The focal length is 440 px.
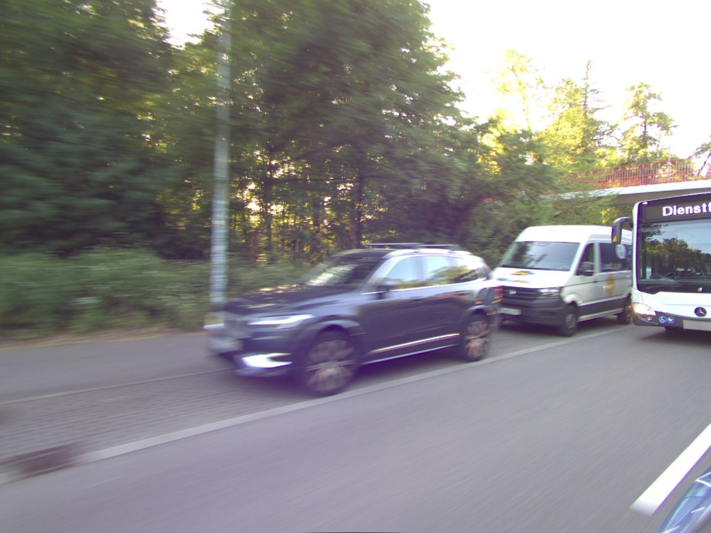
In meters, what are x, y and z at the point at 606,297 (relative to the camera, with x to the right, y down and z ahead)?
(6.20, 0.74, 10.90)

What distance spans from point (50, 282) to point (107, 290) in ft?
2.89

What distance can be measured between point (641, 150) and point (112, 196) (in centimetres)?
4920

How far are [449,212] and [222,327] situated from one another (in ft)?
35.2

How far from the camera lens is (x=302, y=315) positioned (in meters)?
5.01

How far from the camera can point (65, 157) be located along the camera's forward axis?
8.23 meters

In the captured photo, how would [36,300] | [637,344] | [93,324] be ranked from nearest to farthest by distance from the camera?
[36,300], [93,324], [637,344]

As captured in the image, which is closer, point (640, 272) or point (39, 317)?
point (39, 317)

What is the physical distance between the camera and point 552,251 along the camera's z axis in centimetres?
1153

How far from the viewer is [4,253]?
7.93m

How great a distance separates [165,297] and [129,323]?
2.66ft

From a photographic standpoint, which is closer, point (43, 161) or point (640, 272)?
point (43, 161)

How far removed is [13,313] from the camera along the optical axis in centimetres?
729

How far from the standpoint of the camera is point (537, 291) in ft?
31.2

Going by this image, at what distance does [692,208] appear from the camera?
892 centimetres

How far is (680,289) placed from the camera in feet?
29.1

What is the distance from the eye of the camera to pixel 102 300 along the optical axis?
8017mm

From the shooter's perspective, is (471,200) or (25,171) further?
(471,200)

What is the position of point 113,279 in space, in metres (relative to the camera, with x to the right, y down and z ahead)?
(-4.40, 0.22, 8.05)

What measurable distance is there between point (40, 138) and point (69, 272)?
129 inches

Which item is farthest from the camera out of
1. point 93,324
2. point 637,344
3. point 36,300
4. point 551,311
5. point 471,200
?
point 471,200

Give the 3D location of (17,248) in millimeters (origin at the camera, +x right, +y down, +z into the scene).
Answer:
(-6139, -321, 8026)

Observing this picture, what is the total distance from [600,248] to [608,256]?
0.54 meters
